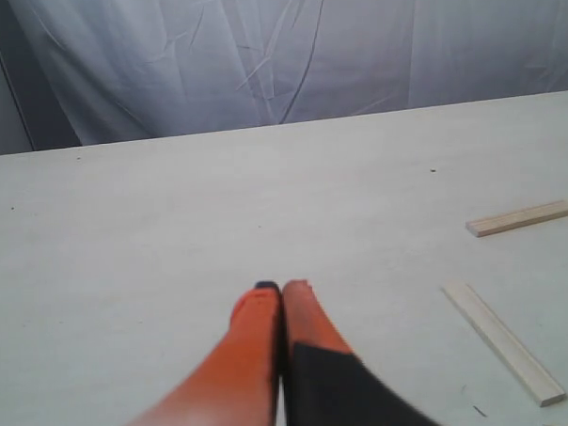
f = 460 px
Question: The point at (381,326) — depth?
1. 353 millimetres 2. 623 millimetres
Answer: 1

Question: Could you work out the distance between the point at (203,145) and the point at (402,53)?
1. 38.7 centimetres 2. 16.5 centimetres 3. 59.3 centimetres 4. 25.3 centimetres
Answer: 1

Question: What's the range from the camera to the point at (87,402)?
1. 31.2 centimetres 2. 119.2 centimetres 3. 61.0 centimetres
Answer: 1

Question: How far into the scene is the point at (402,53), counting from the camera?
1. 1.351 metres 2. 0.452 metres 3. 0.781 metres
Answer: 3

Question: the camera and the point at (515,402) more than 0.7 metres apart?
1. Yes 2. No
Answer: 2

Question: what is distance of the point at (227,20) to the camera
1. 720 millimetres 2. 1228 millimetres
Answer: 1

